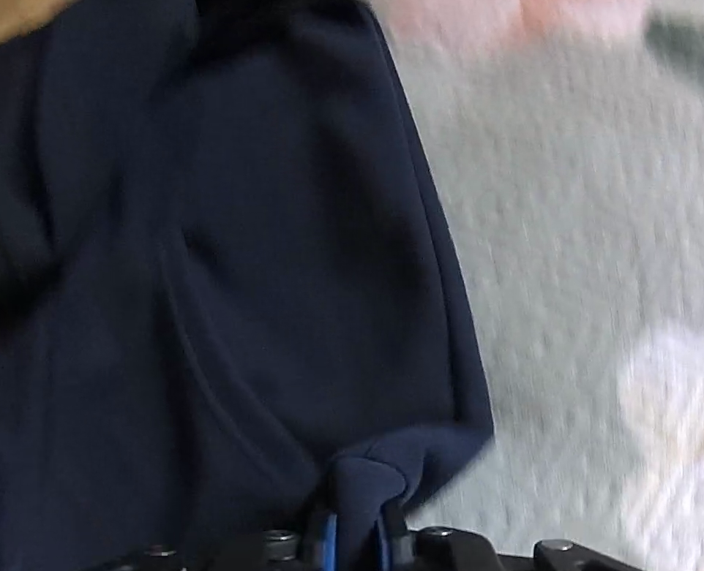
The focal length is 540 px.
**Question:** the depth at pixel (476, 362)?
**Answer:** about 0.204 m

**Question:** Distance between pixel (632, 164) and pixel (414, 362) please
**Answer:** about 0.143 m

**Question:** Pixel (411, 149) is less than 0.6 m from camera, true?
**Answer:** yes

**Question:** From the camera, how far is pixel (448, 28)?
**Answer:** about 0.301 m

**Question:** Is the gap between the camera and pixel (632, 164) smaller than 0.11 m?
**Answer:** no

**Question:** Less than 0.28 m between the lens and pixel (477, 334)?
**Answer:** yes

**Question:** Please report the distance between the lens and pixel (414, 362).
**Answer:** about 0.206 m

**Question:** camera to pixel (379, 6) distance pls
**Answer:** about 0.329 m

